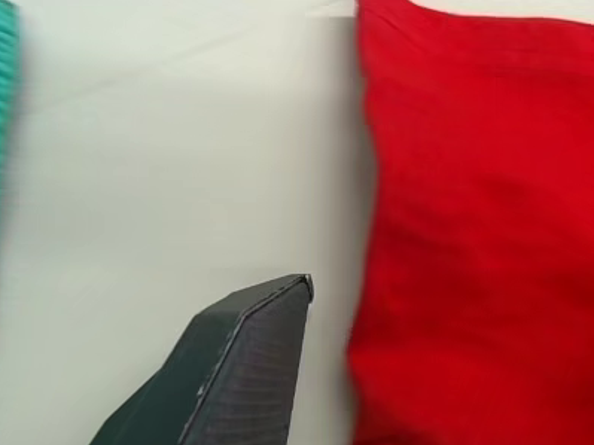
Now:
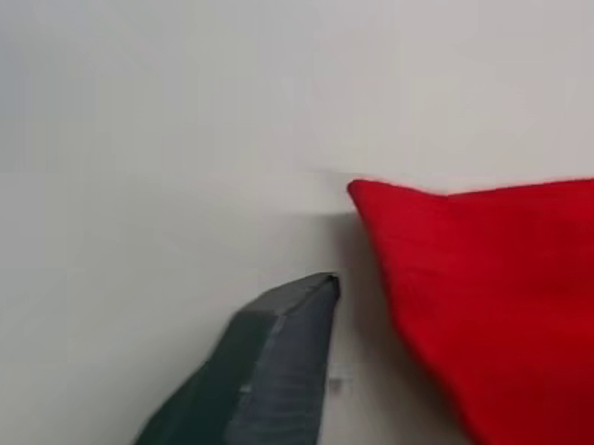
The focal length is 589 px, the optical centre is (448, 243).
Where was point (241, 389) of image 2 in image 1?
on the gripper
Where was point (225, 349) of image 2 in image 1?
on the gripper
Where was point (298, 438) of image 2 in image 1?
on the gripper
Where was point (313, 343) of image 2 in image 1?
on the gripper
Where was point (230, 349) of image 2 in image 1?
on the gripper
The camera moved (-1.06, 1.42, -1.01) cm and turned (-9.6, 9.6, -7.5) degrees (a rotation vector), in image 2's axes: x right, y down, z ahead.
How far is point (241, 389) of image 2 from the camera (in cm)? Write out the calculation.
In image 1: it moves with the camera, so can't triangulate
Estimated depth ≈ 6.3 cm
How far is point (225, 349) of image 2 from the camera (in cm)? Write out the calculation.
In image 1: it moves with the camera, so can't triangulate
Estimated depth ≈ 6.8 cm
